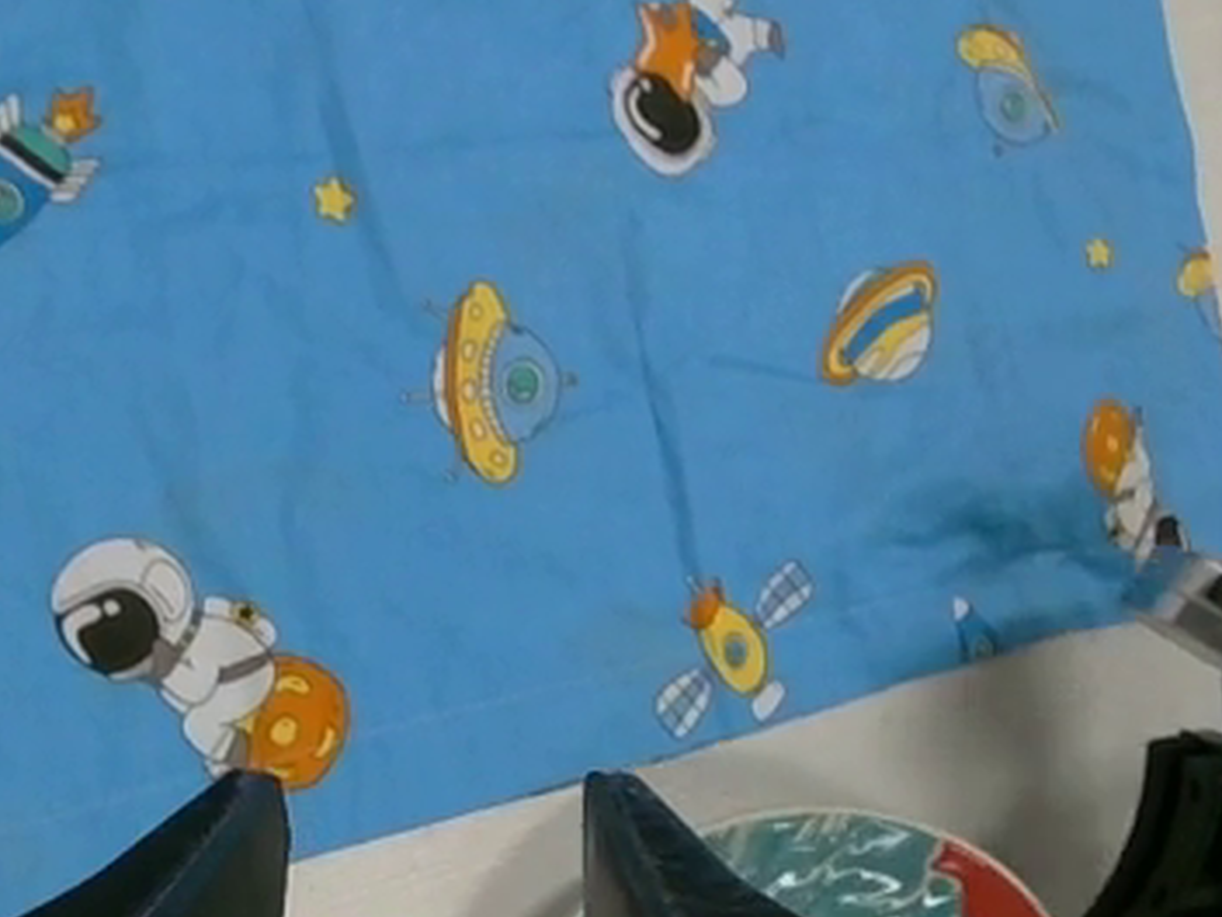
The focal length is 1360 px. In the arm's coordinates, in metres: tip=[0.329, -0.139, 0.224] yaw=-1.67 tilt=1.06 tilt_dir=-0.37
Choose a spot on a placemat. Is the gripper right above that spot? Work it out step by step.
Placemat: at (331, 248)
Going straight down, the gripper lands at: (103, 799)
Error right in the image ≈ 0.057 m
Error up in the image ≈ 0.149 m
Image right, in the arm's axes = (cos(yaw), sin(yaw)) = (cos(-1.67), sin(-1.67)) = (-0.099, -0.995)
Image up, in the arm's axes = (-sin(yaw), cos(yaw)) = (0.995, -0.099)
Move = error right × image right + error up × image up = 0.057 × (-0.099, -0.995) + 0.149 × (0.995, -0.099) = (0.143, -0.071) m
New position = tip + move = (0.329, -0.139) + (0.143, -0.071) = (0.472, -0.210) m
Length of the move = √(0.143² + (-0.071)²) = 0.160 m
Lined up (within 0.02 m)? 0.160 ≥ 0.02, so no
